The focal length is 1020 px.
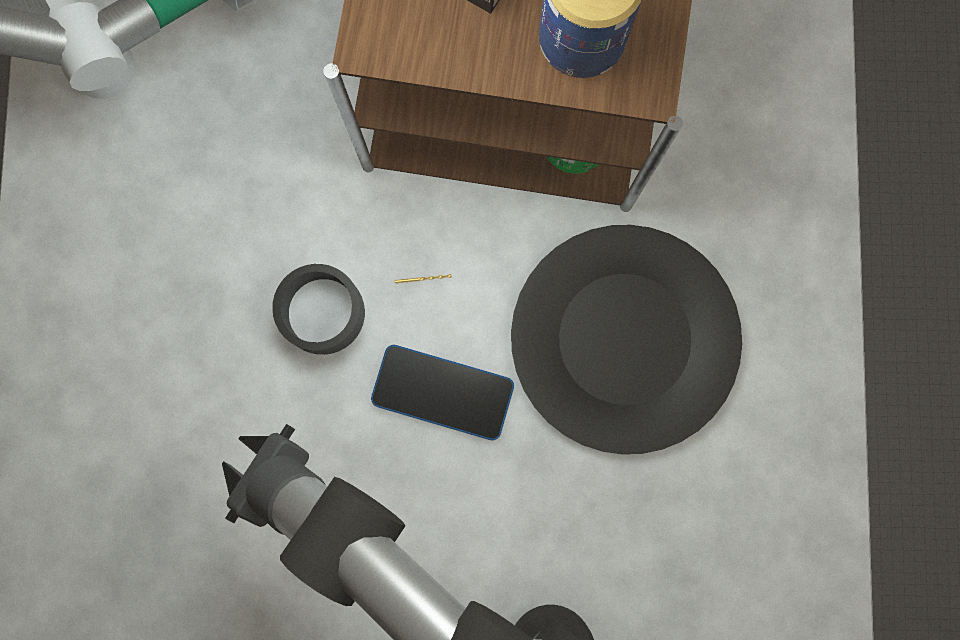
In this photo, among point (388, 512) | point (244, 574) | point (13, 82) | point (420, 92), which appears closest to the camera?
point (388, 512)

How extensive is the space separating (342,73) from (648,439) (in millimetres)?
509

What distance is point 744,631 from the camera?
1.086 metres

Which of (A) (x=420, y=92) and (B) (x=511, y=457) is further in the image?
(B) (x=511, y=457)

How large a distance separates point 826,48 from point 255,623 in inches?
35.62

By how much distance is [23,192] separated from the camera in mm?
1148

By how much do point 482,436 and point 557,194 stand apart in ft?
0.928

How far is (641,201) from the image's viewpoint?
3.764ft

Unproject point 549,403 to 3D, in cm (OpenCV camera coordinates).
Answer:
(7.5, 9.1, 110.5)

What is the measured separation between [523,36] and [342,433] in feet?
1.570

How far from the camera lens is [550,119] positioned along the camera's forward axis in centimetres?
100.6

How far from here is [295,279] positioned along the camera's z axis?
3.575 ft

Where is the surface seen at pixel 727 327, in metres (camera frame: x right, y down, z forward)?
(0.271, 0.008, 1.116)

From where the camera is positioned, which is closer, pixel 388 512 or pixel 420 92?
pixel 388 512

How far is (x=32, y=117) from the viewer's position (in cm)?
116.0

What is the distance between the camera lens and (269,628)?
1.086 metres

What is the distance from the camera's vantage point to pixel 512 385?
3.649 feet
